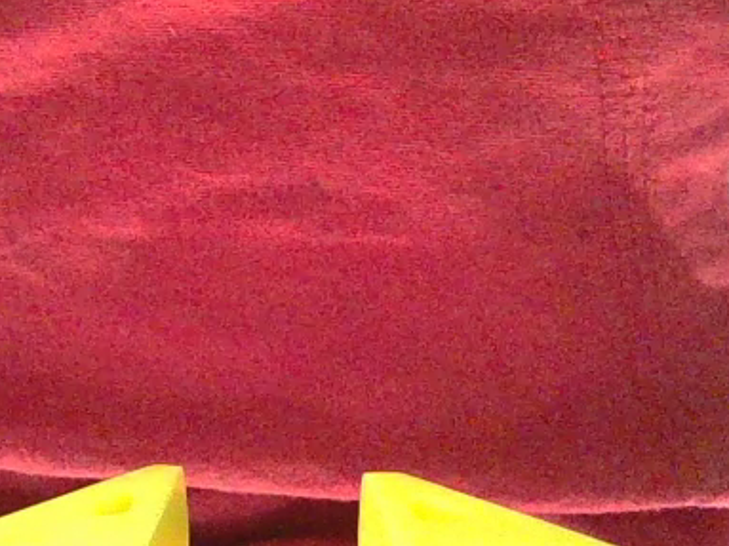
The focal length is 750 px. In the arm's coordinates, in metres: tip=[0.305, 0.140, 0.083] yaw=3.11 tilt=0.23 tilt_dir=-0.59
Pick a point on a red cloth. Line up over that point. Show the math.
Red cloth: pixel (294, 191)
Going straight down, the gripper lands at: (335, 304)
Offset right in the image ≈ -0.009 m
Offset up in the image ≈ 0.024 m
Image right, in the arm's axes = (cos(yaw), sin(yaw)) = (cos(3.11), sin(3.11)) = (-1.000, 0.032)
Image up, in the arm's axes = (-sin(yaw), cos(yaw)) = (-0.032, -1.000)
Move = offset right × image right + offset up × image up = -0.009 × (-1.000, 0.032) + 0.024 × (-0.032, -1.000) = (0.008, -0.024) m
Goal = tip + move = (0.305, 0.140) + (0.008, -0.024) = (0.313, 0.116) m
Distance to move = √(0.008² + (-0.024)²) = 0.025 m
Already lined up (within 0.02 m)? 0.025 ≥ 0.02, so no
